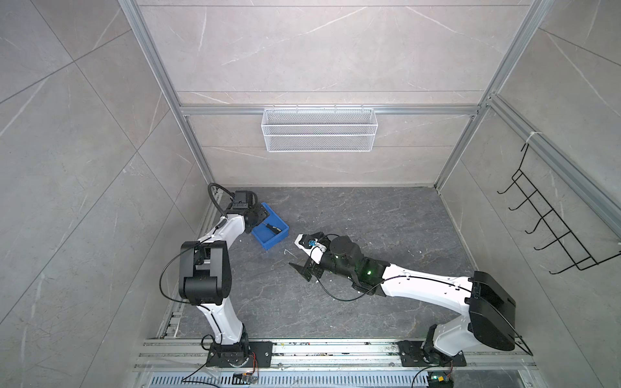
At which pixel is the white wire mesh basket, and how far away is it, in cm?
(279, 134), 102.6 cm
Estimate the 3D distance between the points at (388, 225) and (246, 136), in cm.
75.5
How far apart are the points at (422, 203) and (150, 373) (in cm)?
124.7
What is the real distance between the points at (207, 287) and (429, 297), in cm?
47.1
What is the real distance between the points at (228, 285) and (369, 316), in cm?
52.7
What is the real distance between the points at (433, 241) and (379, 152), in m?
0.465
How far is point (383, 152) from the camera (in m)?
1.113
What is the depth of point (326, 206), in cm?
115.2
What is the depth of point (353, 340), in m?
0.782
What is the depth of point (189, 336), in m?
0.789
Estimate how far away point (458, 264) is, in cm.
95.9
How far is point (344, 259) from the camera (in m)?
0.575
